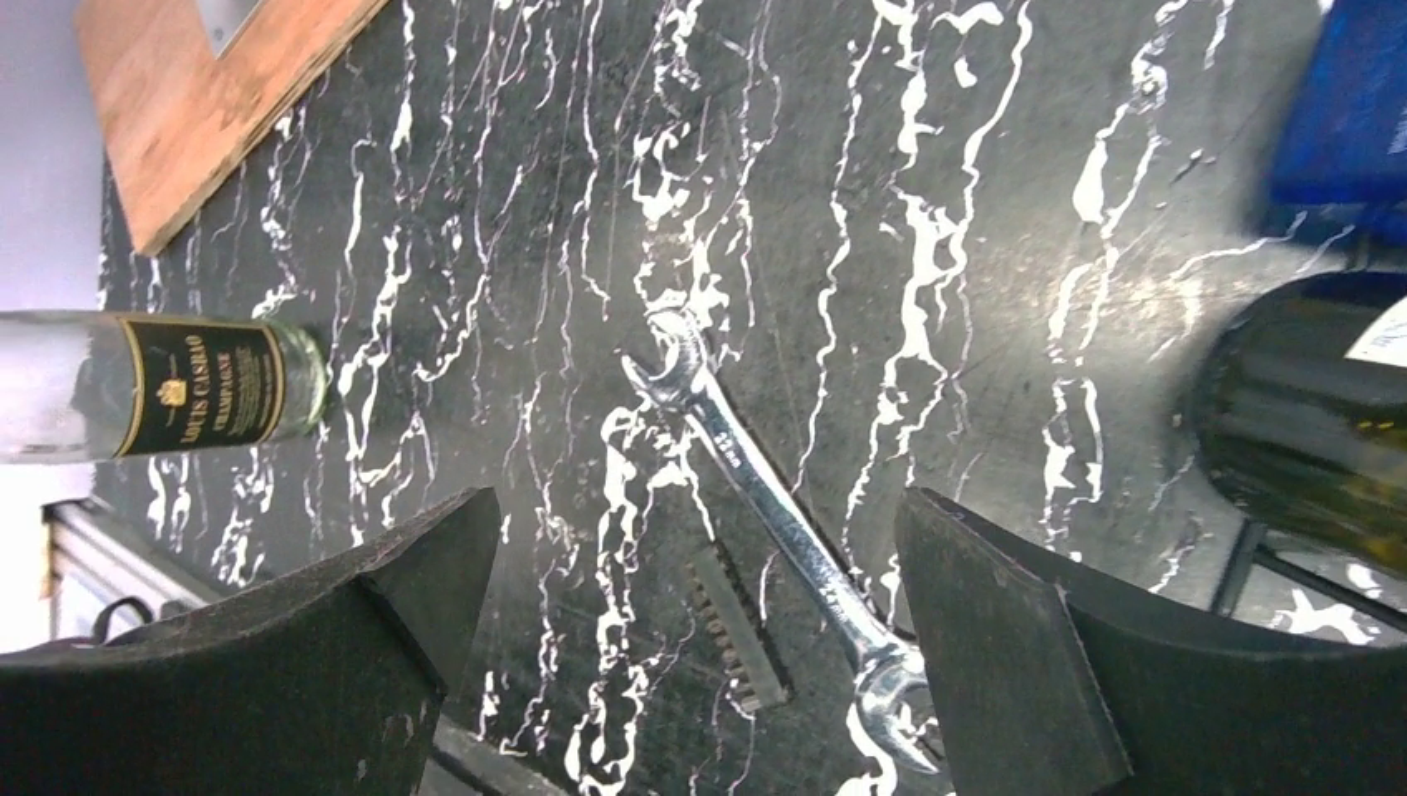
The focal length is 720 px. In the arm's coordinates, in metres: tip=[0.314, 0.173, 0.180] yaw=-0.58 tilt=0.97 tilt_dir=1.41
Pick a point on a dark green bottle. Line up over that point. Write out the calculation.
Dark green bottle: at (1311, 431)
Going straight down, the gripper lands at: (888, 442)
Offset right in the picture ≈ 0.123 m
Offset up in the picture ≈ 0.010 m
Picture right, in the arm's axes = (cos(yaw), sin(yaw)) = (cos(-0.58), sin(-0.58)) = (0.836, -0.548)
Picture up, in the arm's axes = (-sin(yaw), cos(yaw)) = (0.548, 0.836)
Move = offset right · picture right + offset up · picture up = 0.123 · (0.836, -0.548) + 0.010 · (0.548, 0.836) = (0.108, -0.059) m
Goal = tip + move = (0.314, 0.173) + (0.108, -0.059) = (0.422, 0.114) m
Length of the move = √(0.108² + (-0.059)²) = 0.123 m
Lined up already (within 0.02 m)? 0.123 ≥ 0.02, so no
